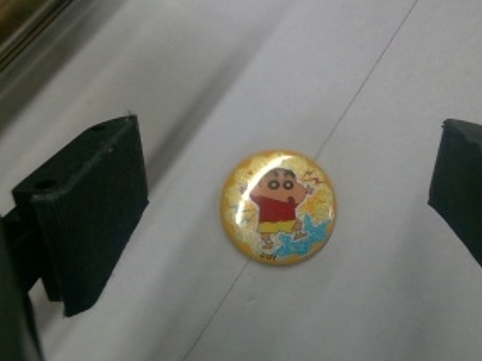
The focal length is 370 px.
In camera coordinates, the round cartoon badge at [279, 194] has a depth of 14.1 centimeters.
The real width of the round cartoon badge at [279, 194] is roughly 4.3 centimeters.
